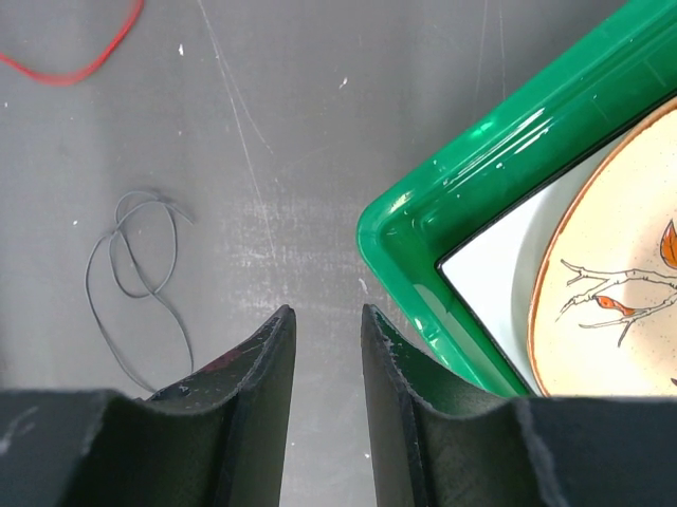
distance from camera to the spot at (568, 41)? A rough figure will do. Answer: About 8 in.
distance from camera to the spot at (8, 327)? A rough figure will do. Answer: About 15 in.
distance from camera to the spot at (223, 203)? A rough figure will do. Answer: About 11 in.
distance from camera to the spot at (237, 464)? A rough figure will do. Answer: About 2 in.
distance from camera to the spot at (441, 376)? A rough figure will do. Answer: About 3 in.
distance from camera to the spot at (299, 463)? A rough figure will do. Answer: About 12 in.
